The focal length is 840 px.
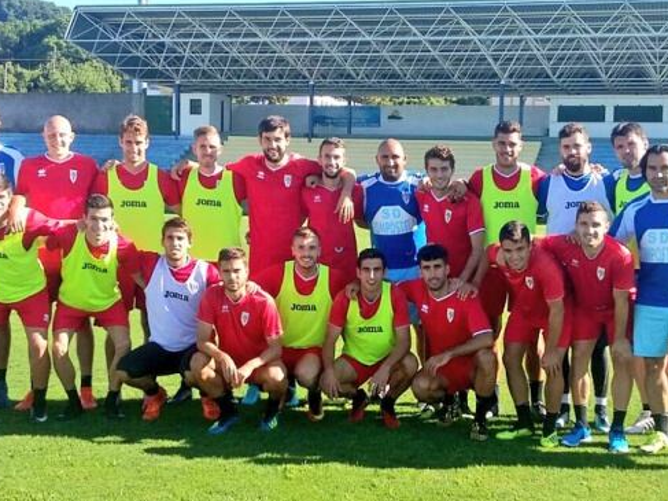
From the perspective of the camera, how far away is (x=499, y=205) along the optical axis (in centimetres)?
591

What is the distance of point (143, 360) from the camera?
5638 mm

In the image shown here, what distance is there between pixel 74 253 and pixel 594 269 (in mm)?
3451

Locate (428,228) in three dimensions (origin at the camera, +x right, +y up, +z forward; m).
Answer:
(0.68, 0.16, 6.03)

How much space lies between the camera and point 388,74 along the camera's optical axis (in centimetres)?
4036

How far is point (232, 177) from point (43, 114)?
4056 centimetres

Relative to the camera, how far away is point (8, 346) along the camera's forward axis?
6181 millimetres

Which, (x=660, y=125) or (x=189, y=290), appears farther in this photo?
(x=660, y=125)

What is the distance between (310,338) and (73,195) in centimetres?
203

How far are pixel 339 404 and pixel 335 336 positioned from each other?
762 millimetres

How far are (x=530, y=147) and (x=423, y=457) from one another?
35.4 m

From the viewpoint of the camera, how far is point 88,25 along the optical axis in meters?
37.6

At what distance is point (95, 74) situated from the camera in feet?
253

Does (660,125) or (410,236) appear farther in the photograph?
(660,125)

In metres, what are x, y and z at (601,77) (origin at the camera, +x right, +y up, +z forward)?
(11.89, 7.68, 37.39)

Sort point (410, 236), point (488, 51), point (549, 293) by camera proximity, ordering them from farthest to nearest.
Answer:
point (488, 51), point (410, 236), point (549, 293)

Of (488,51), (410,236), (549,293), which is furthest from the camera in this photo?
(488,51)

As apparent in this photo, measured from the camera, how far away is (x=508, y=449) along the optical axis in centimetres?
508

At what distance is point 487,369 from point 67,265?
293 cm

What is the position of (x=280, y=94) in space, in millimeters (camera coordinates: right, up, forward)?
(-2793, 8168, 43963)

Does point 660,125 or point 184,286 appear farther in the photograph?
point 660,125

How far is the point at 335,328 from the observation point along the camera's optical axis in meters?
5.59

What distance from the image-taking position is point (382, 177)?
6.18m
